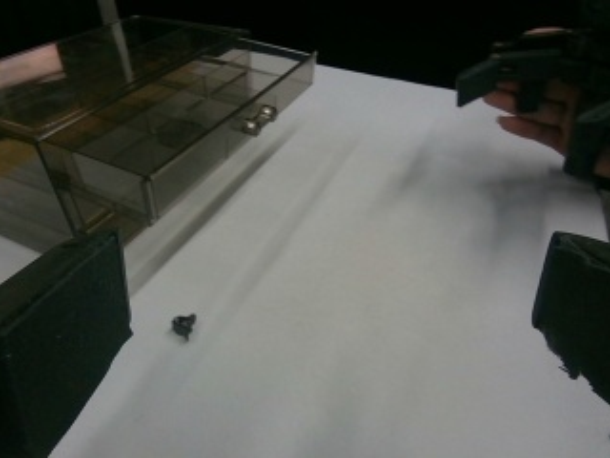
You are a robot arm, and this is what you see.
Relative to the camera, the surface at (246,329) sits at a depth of 0.261 m.
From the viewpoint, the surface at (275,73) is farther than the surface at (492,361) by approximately 0.135 m.
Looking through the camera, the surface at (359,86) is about 0.556 m away.
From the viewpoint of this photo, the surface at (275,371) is 0.240 m away.
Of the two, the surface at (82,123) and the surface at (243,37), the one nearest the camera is the surface at (82,123).
